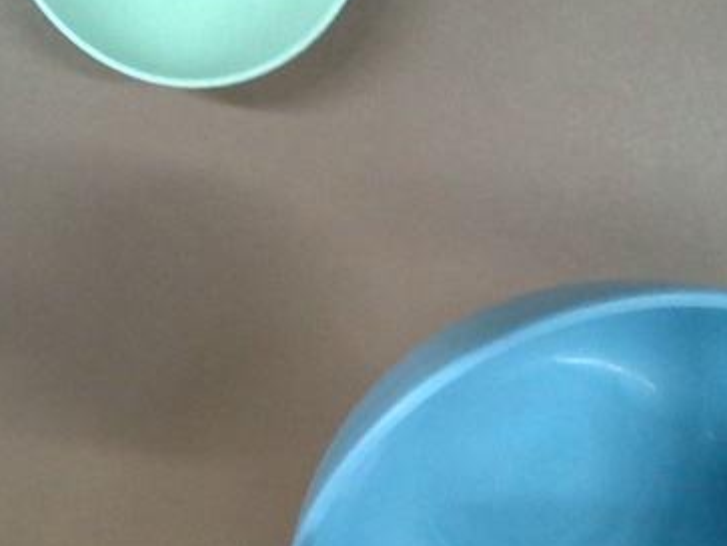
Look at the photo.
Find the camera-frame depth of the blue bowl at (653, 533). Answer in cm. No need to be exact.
19 centimeters.

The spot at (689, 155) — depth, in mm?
It's about 377 millimeters away.

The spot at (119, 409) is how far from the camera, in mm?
Its depth is about 378 millimeters.

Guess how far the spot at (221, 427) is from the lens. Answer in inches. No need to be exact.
Depth: 15 inches.

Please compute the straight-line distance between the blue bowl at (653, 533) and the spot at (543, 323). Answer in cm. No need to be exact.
Just about 10 centimeters.

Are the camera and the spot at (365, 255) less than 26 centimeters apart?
No.

